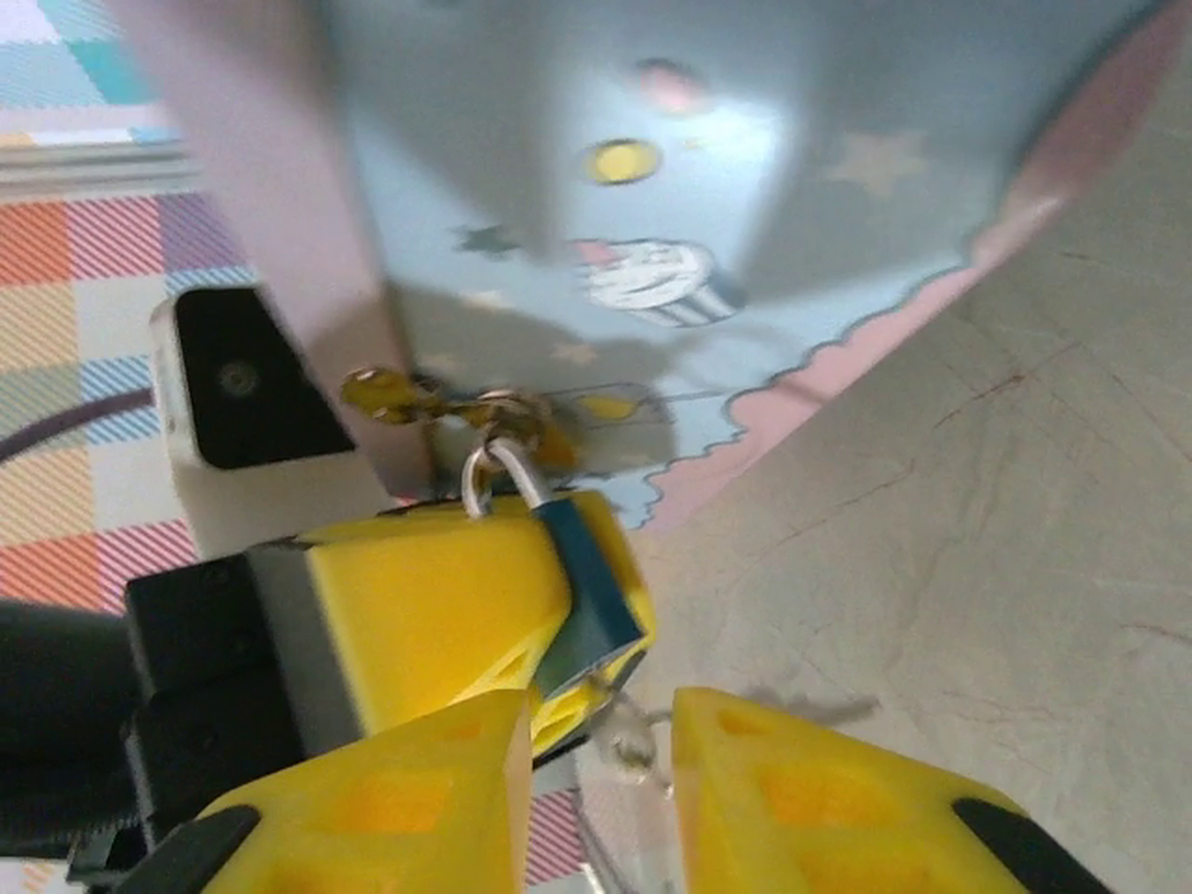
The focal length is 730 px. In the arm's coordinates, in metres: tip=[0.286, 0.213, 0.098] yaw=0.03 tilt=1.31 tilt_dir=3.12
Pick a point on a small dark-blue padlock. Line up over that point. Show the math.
Small dark-blue padlock: pixel (589, 587)
Going straight down, the gripper lands at: (1146, 607)
Offset right in the picture ≈ -0.016 m
Offset up in the picture ≈ 0.010 m
Picture right, in the arm's axes = (cos(yaw), sin(yaw)) = (cos(0.03), sin(0.03)) = (1.000, 0.030)
Picture up, in the arm's axes = (-sin(yaw), cos(yaw)) = (-0.030, 1.000)
Move = offset right * picture right + offset up * picture up = -0.016 * (1.000, 0.030) + 0.010 * (-0.030, 1.000) = (-0.016, 0.010) m
Goal = tip + move = (0.286, 0.213) + (-0.016, 0.010) = (0.270, 0.223) m
Distance to move = sqrt((-0.016)^2 + 0.010^2) = 0.019 m
Lined up to begin with (within 0.02 m)? 0.019 < 0.02, so yes
